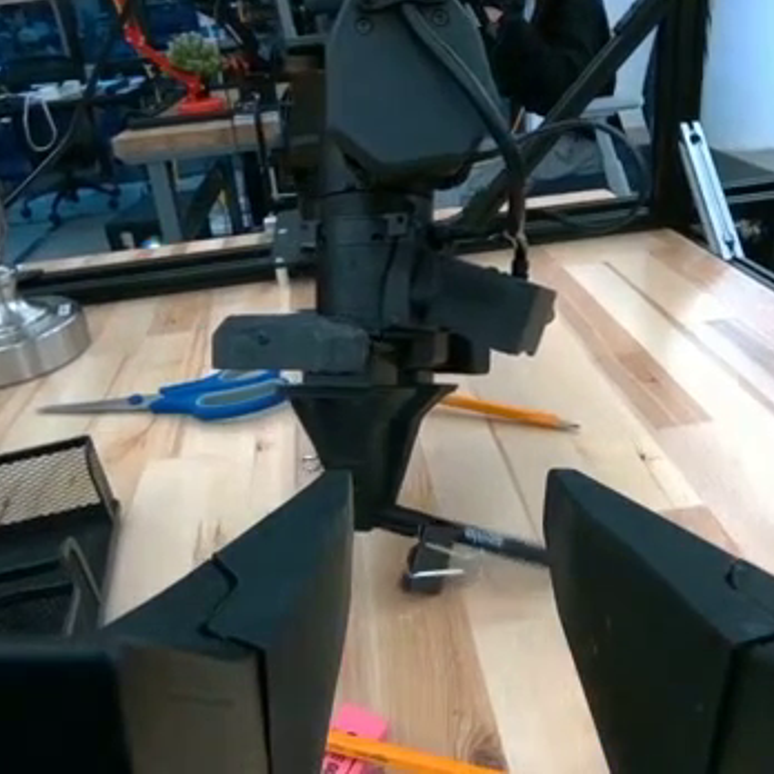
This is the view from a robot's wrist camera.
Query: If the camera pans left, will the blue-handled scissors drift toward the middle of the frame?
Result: yes
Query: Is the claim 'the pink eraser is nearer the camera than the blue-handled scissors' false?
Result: no
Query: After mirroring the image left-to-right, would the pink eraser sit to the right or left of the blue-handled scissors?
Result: left
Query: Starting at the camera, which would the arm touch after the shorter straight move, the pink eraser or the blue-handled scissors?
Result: the pink eraser
